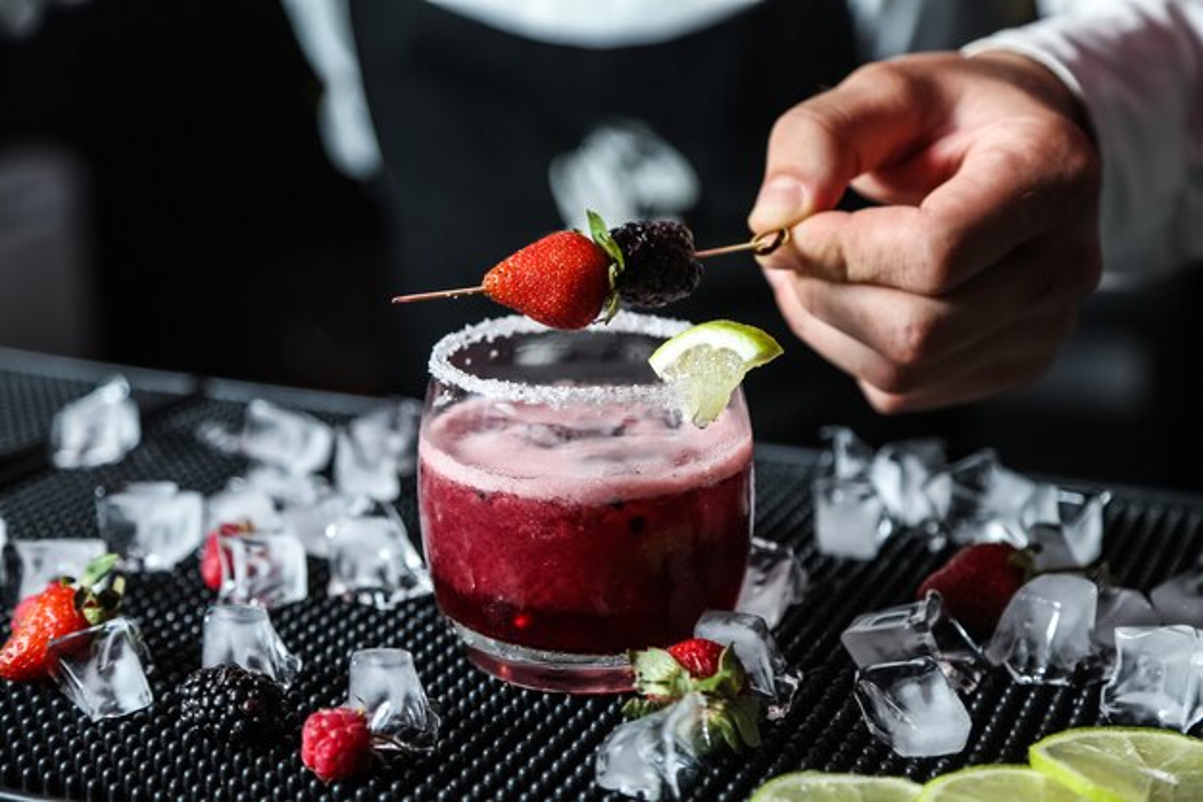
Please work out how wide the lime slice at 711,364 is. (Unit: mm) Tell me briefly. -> 26 mm or so.
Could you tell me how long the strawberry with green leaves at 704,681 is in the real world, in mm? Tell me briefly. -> Approximately 34 mm.
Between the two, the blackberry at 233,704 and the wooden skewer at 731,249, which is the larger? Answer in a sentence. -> The wooden skewer comes out bigger.
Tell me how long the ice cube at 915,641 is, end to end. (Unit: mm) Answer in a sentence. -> It's about 36 mm long.
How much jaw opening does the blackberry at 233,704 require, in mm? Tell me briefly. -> Approximately 18 mm.
